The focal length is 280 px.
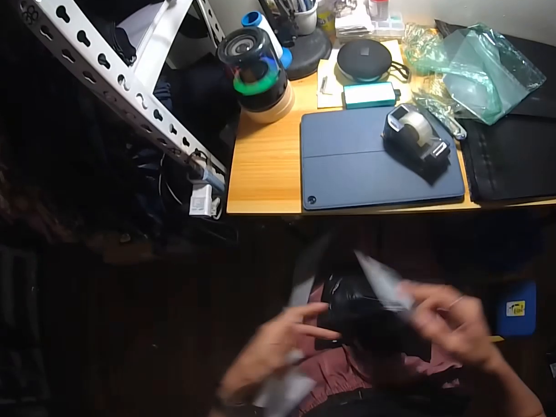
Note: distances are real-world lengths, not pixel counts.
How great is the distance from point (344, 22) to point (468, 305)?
48.5 centimetres

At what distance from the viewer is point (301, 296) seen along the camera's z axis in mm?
498

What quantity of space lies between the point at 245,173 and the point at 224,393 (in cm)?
32.3

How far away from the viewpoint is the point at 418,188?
0.357 m

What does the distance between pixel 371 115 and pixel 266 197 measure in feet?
0.685

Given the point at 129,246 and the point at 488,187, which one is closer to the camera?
the point at 488,187

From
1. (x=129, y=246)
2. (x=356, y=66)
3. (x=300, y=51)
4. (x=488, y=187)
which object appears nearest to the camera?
(x=488, y=187)

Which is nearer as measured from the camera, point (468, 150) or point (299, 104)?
point (468, 150)

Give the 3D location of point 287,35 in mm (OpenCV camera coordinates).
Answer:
(3, -306, 431)

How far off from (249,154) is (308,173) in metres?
0.109

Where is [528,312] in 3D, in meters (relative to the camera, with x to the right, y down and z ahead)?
(0.565, 0.268, 0.426)

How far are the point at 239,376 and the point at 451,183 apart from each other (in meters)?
0.380

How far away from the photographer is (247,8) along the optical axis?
0.481 metres

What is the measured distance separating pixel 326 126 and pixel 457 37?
326 mm

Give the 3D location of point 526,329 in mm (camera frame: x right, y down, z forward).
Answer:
(551, 306, 411)

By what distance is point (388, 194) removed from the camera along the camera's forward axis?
0.367 meters

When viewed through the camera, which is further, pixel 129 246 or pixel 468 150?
pixel 129 246

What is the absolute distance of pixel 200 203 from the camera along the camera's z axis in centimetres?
44.9

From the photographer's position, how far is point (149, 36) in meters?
0.283

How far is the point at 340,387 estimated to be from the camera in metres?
0.376

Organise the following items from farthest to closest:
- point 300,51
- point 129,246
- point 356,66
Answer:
point 129,246 → point 300,51 → point 356,66

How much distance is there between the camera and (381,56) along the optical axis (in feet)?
1.294

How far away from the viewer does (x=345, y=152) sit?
40.3cm
